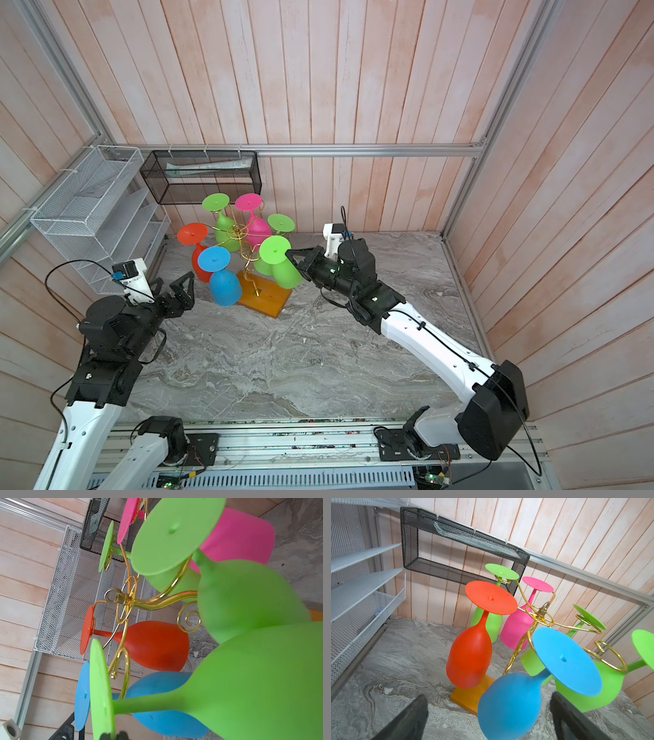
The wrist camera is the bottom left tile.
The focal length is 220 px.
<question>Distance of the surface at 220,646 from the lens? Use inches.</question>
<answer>5.3in</answer>
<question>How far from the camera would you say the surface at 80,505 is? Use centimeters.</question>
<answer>61.2cm</answer>
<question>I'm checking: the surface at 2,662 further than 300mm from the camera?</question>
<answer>yes</answer>
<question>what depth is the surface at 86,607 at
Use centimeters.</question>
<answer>67.8cm</answer>
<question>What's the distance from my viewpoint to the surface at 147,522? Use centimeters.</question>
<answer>18.8cm</answer>
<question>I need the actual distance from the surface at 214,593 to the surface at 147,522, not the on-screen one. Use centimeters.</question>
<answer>7.8cm</answer>
